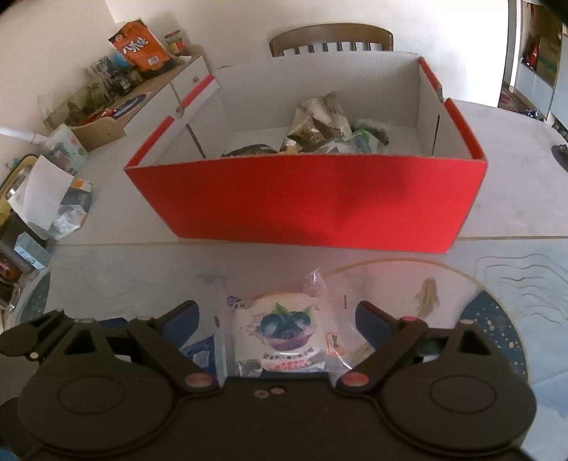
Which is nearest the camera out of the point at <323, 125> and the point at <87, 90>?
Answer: point at <323, 125>
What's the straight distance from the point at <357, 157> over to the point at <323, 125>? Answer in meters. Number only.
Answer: 0.147
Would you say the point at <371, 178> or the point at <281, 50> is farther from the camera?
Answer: point at <281, 50>
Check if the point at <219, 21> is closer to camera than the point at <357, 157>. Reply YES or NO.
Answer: NO
